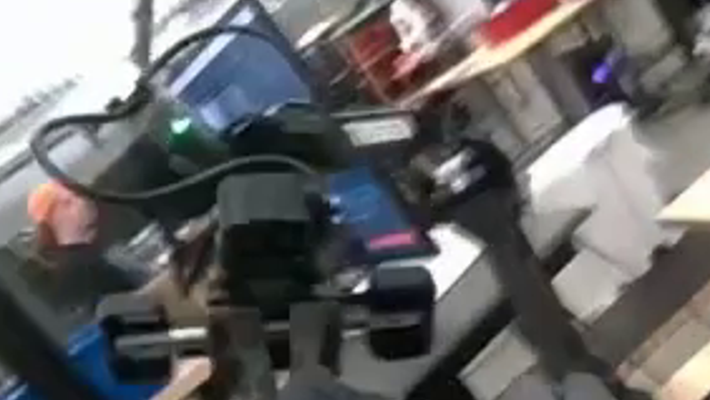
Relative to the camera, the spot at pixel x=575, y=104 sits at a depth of 17 feet.
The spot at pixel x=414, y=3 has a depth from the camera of 18 feet.
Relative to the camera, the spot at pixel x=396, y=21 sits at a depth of 18 feet.
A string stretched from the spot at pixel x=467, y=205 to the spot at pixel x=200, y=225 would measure 1 foot.
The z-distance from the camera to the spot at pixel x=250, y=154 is 2 feet.
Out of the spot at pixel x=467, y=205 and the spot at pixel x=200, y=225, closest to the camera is the spot at pixel x=200, y=225.
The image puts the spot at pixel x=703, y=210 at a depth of 4 feet.
